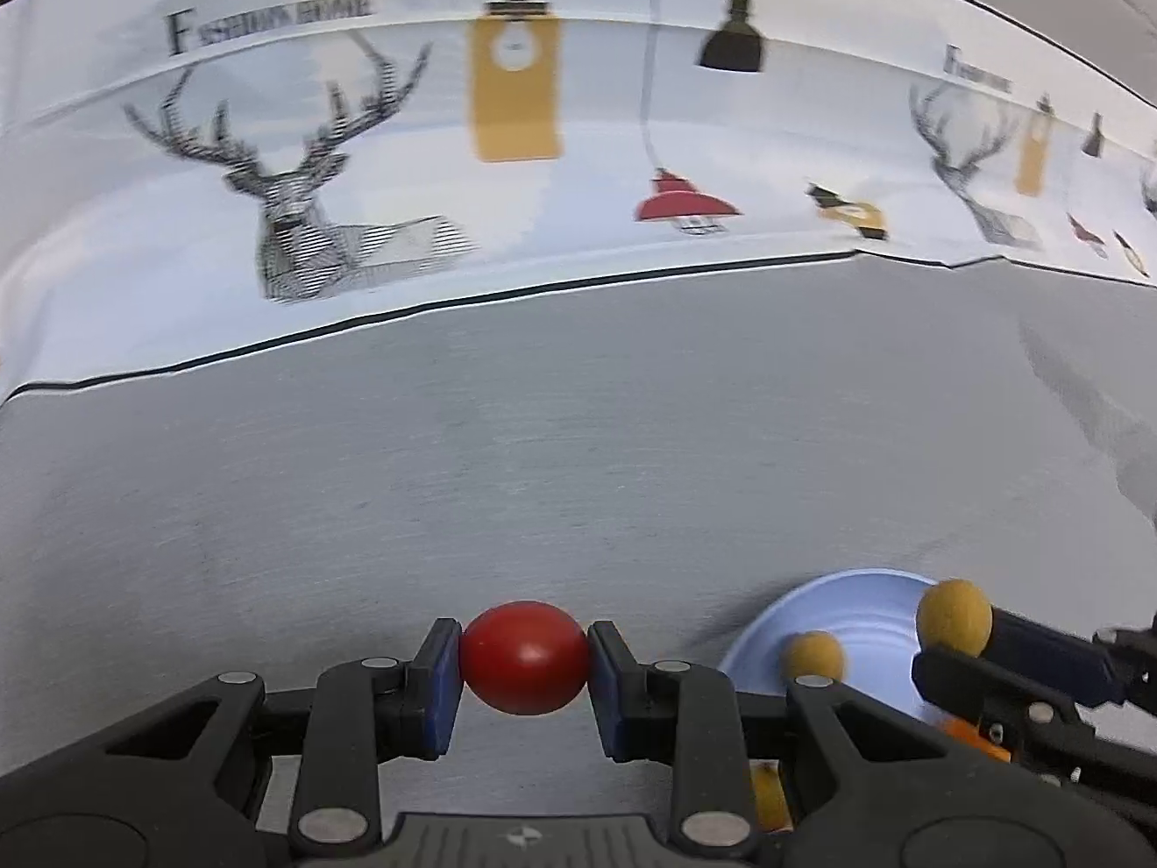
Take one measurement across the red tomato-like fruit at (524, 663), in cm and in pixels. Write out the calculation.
True size ≈ 2.5 cm
Opposite edges: (524, 601), (524, 714)
Apparent size = 714 - 601 = 113 px
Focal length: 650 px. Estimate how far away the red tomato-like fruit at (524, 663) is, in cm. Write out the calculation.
Depth = focal length × true size / apparent size = 650 × 2.5 / 113 = 14.4 cm
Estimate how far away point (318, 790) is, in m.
0.066
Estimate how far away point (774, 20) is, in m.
0.381
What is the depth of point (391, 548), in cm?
27.0
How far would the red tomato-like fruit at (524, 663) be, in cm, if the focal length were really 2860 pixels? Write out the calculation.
Depth = focal length × true size / apparent size = 2860 × 2.5 / 113 = 63.3 cm
